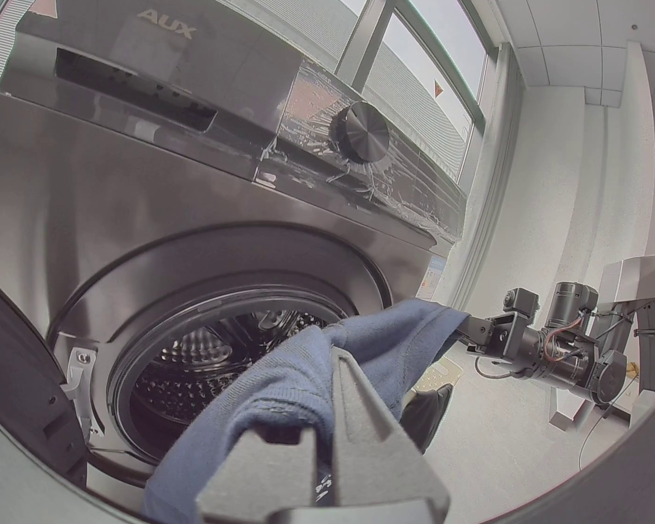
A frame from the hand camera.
What is the distance between the camera and the point at 449,234? Tell me briefly. Answer: Roughly 36.8 cm from the viewpoint.
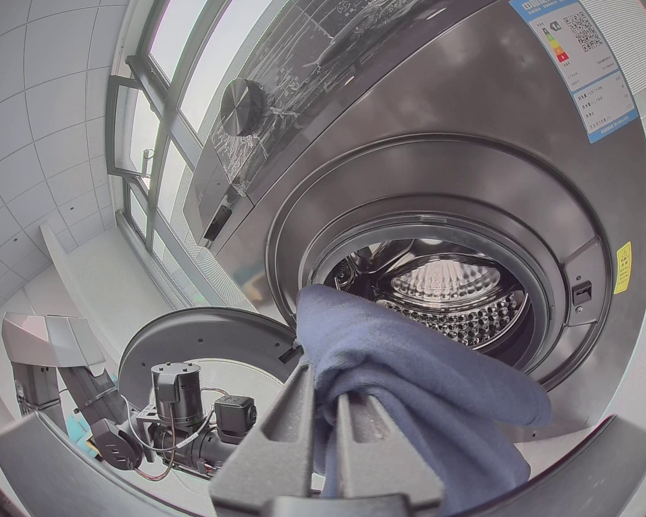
What is the distance between the camera and the point at 235,278? Tell me briefly. Answer: Roughly 38.7 cm from the viewpoint.
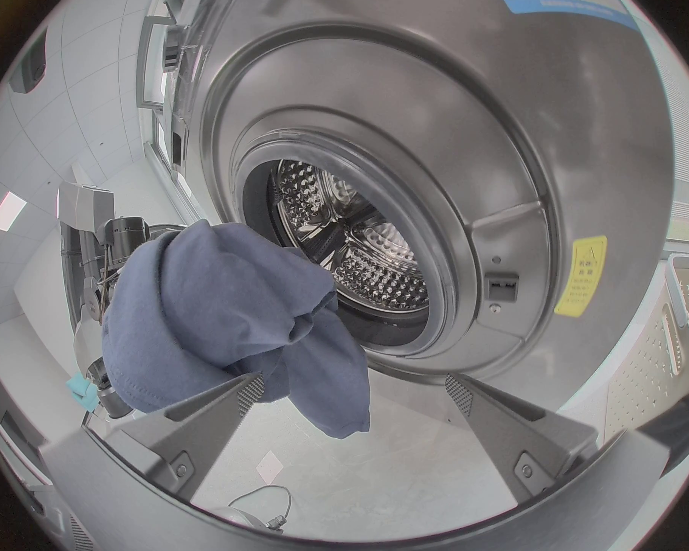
What is the distance between the camera and the point at 361,107? Tell me briefly. Answer: Roughly 8.6 cm from the viewpoint.
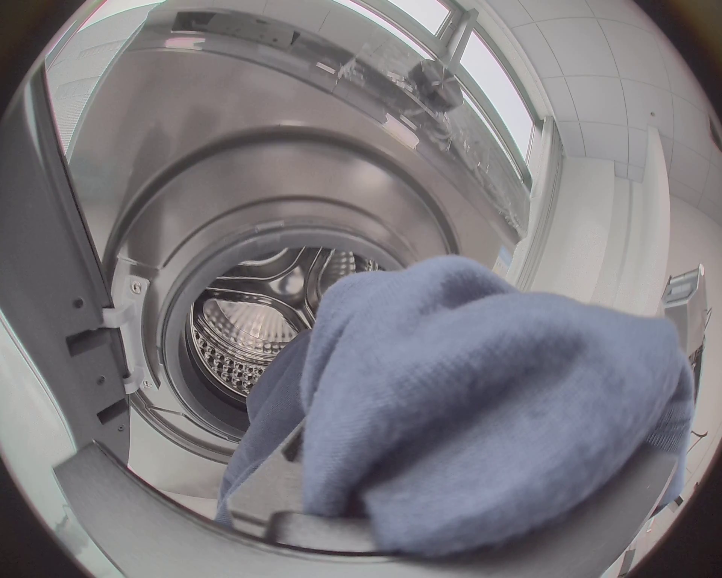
What is the distance between the camera and the point at 230,279? Tell me briefly. Answer: Roughly 38.8 cm from the viewpoint.
